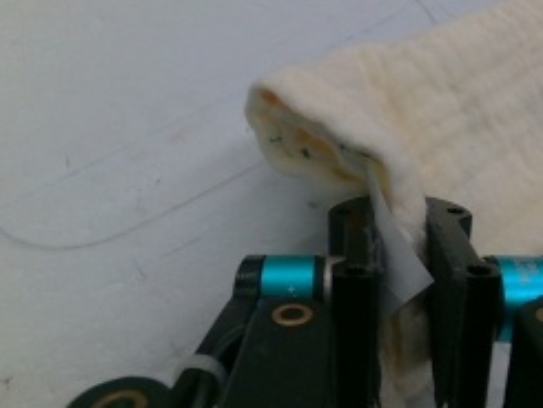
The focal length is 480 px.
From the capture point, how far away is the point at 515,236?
96 mm

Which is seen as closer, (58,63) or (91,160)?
(91,160)

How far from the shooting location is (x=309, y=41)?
15.5 centimetres

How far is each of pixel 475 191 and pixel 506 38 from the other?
64 mm

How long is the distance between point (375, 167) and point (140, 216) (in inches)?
2.49

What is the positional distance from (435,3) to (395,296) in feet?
0.40

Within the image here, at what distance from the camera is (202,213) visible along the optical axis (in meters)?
0.12

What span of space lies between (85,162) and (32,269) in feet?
0.10

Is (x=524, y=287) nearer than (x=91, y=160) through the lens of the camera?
Yes

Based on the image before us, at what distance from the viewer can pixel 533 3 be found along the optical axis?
0.15 metres

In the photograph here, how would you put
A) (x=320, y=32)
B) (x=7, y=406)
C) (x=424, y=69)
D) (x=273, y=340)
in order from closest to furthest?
(x=273, y=340)
(x=7, y=406)
(x=424, y=69)
(x=320, y=32)

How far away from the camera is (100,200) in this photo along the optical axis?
0.13 meters

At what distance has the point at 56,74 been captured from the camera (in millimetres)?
154

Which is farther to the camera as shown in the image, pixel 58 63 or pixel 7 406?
pixel 58 63

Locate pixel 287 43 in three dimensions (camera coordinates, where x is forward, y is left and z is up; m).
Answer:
(0.155, -0.005, 0.051)

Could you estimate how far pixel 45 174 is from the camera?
13.5 cm

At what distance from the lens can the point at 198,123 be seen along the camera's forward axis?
0.14m

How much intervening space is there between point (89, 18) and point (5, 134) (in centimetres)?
4.9

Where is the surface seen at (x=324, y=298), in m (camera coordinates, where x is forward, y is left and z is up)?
(0.074, -0.008, -0.015)

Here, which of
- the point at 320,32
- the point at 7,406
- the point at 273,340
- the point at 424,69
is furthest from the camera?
the point at 320,32

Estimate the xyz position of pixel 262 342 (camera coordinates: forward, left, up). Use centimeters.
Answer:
(6.4, 0.1, -1.8)

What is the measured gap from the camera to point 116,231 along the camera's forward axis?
0.12m

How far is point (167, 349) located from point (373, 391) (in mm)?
50
